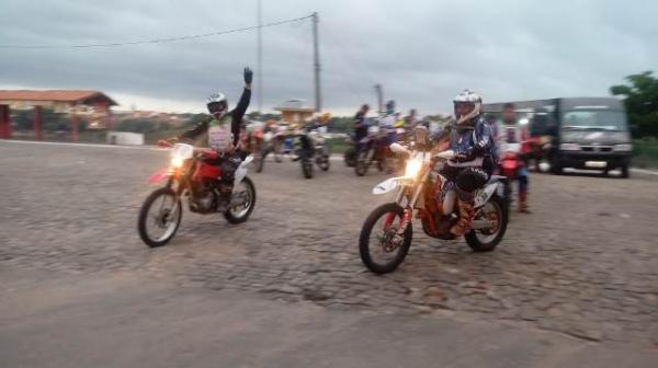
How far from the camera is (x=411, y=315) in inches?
170

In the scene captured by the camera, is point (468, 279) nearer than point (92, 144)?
Yes

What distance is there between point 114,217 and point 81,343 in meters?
4.63

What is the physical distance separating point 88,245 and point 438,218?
3.73 meters

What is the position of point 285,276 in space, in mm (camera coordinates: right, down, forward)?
(-384, 821, 5305)

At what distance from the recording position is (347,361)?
11.4 feet

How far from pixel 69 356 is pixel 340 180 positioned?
10235 mm

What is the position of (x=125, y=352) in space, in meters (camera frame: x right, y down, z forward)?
(-1.22, 1.01, 3.58)

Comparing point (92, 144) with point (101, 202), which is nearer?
point (101, 202)

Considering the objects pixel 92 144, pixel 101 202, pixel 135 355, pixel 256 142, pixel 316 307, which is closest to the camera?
pixel 135 355

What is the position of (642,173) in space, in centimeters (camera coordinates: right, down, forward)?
(1042, -35, 1994)

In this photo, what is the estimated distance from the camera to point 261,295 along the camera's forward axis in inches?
188

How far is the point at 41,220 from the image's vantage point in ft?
25.7

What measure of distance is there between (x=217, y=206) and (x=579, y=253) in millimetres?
4188

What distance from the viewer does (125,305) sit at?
14.7 ft

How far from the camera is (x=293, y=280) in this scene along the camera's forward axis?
518 centimetres

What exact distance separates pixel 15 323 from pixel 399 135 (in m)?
11.6

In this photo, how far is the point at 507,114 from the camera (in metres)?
11.6

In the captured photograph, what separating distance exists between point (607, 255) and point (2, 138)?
38301 mm

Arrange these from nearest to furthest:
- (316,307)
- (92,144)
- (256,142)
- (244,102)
1. (316,307)
2. (244,102)
3. (256,142)
4. (92,144)

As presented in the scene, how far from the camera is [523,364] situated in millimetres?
3492

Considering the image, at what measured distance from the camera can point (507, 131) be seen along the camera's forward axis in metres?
10.2

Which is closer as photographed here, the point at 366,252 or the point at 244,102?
the point at 366,252
